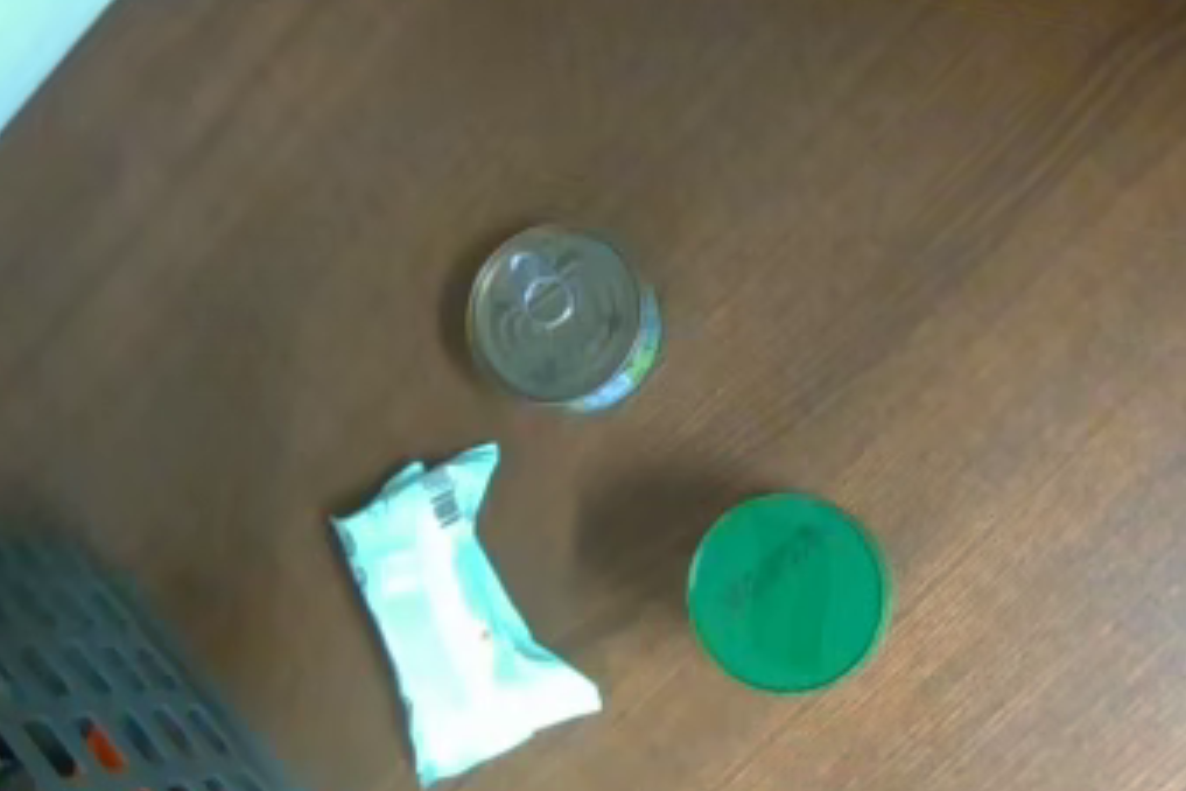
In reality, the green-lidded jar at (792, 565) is 6.5 centimeters wide.
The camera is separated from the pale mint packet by 45.1 centimeters.
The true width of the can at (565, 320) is 8.1 centimeters.
